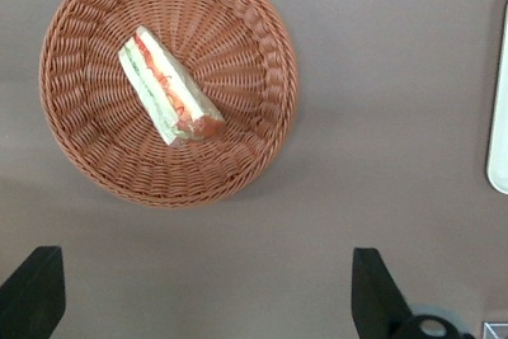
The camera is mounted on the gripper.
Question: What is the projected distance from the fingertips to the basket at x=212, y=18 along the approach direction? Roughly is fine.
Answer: Close to 43 centimetres.

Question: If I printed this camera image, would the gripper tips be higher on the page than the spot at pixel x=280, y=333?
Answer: Yes.

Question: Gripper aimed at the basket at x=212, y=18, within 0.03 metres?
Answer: no

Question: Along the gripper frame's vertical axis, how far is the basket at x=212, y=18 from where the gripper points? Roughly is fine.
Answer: Move 8 centimetres up.

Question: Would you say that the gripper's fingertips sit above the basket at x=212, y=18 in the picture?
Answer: No.

